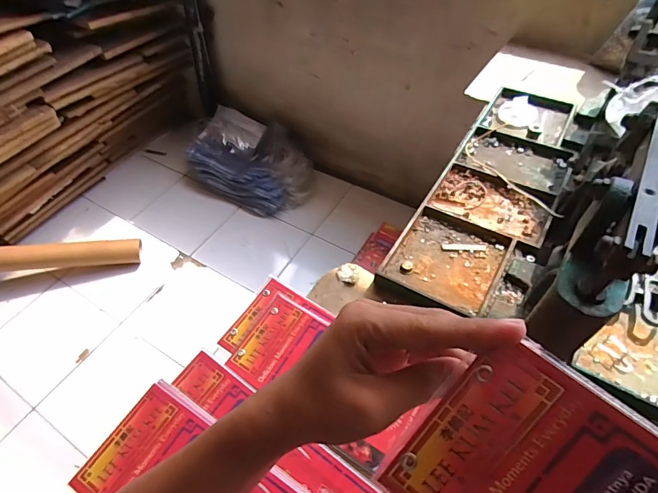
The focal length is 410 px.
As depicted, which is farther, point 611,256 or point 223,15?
point 223,15

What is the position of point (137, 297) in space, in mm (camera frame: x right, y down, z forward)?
(-673, 179, 1400)

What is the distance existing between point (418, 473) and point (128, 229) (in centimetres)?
165.6

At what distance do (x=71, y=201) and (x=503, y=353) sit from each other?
1.96 m

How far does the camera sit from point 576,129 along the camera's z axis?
2.415ft

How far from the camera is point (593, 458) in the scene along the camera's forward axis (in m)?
0.20

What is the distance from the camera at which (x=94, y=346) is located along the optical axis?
1.28 metres

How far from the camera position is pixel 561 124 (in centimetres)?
75.2

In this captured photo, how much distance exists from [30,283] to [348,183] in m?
1.31

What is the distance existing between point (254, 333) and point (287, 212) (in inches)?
46.82

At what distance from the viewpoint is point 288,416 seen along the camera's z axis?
0.778 feet

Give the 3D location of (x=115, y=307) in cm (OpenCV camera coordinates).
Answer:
(-74.3, 21.2, 138.5)

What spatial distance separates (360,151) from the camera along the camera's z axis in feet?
5.49

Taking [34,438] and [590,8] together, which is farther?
[34,438]

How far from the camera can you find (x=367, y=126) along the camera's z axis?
1583 millimetres

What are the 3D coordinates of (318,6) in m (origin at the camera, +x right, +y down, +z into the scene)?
(-0.037, -0.790, 1.361)

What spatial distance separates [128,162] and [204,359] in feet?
5.82

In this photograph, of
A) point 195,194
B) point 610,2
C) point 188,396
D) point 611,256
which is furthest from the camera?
point 195,194

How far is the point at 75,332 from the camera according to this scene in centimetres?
131.5

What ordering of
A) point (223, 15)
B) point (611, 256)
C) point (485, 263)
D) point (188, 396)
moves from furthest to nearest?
point (223, 15) → point (485, 263) → point (188, 396) → point (611, 256)

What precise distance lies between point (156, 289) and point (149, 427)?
1.12 metres

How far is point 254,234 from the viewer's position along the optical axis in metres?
1.62

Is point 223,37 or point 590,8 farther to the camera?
point 223,37
